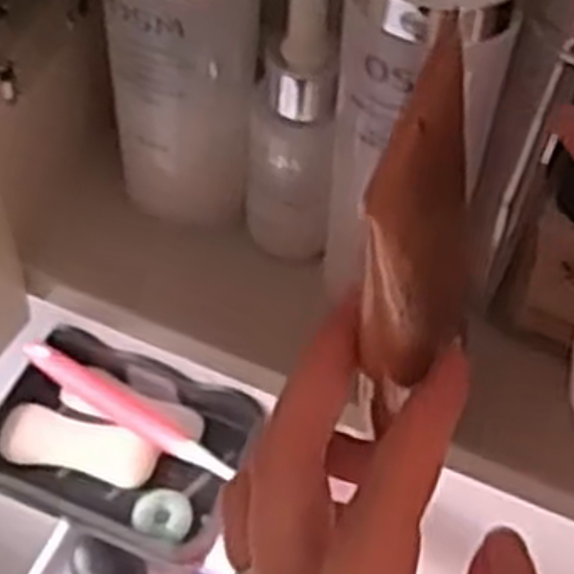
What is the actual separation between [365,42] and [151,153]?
0.106 metres

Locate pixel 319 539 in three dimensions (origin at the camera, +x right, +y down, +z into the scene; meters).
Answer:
(0.008, 0.063, 0.296)

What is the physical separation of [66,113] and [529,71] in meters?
0.151

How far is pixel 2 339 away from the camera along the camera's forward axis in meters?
0.398

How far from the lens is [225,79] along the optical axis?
0.356 meters

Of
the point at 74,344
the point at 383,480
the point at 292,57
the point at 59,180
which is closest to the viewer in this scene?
the point at 383,480

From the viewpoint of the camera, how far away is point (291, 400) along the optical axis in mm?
308

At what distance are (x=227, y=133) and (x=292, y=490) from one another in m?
0.125

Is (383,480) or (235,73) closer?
(383,480)

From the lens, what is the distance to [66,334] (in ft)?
2.081

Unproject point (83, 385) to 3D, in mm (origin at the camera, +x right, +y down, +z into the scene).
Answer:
(-110, 52, 630)

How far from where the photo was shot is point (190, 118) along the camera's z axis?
0.367m

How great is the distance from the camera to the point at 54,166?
15.36 inches

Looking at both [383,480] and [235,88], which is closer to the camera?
[383,480]

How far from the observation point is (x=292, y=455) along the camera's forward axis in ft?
0.995

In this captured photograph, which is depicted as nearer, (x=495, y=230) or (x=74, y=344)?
(x=495, y=230)

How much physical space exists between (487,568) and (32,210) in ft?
0.656

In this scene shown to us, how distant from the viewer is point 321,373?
0.306 m

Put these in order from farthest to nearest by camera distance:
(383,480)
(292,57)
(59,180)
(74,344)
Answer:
(74,344), (59,180), (292,57), (383,480)

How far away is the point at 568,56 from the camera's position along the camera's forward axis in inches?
12.53

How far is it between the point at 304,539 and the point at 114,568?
419 millimetres

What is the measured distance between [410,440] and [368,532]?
2.5 cm

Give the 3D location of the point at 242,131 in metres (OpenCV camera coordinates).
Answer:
(-0.014, -0.050, 0.370)
